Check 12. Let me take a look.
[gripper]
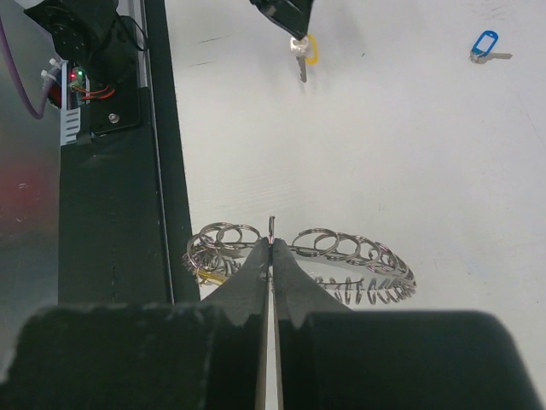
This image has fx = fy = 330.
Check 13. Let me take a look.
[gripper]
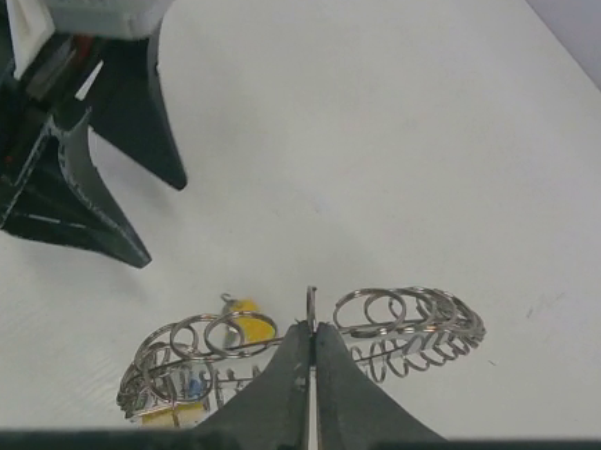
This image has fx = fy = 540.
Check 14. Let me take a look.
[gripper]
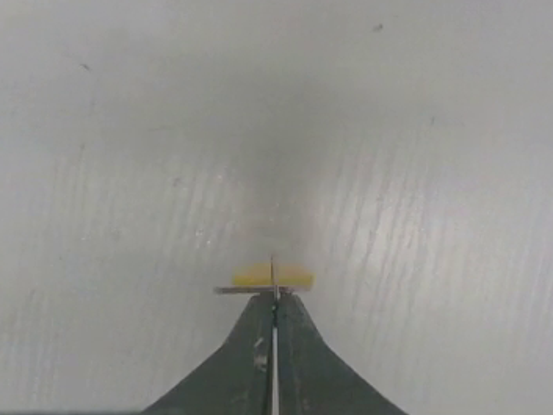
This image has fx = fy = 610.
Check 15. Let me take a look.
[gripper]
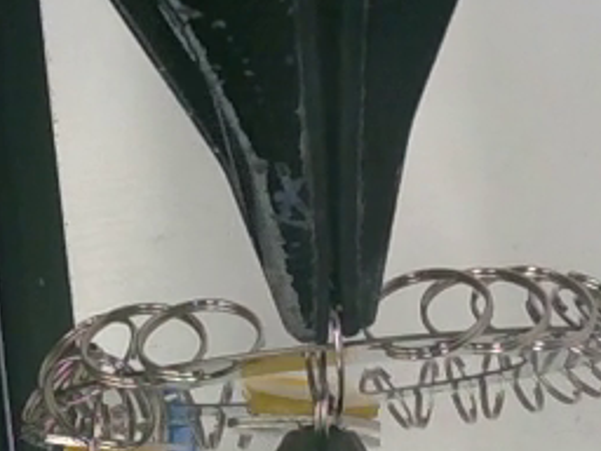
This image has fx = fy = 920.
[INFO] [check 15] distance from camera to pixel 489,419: 42 cm
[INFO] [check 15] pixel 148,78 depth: 45 cm
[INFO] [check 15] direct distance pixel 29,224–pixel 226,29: 35 cm
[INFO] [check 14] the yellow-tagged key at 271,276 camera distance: 21 cm
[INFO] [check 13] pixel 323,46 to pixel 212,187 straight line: 20 cm
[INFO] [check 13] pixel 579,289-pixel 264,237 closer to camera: pixel 264,237
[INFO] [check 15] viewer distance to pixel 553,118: 46 cm
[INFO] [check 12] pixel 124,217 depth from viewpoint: 41 cm
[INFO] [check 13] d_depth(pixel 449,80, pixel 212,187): 12 cm
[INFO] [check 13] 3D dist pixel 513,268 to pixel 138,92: 38 cm
